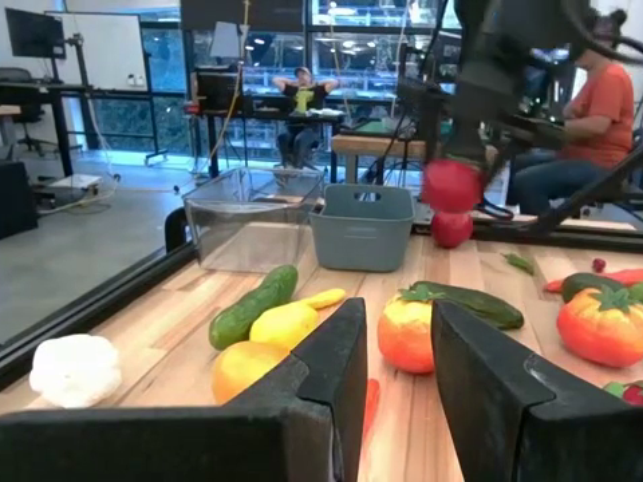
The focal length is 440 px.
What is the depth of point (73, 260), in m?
2.669
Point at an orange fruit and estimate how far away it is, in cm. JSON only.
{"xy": [249, 359], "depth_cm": 31.5}
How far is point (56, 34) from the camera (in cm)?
339.0
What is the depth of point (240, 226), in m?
0.557
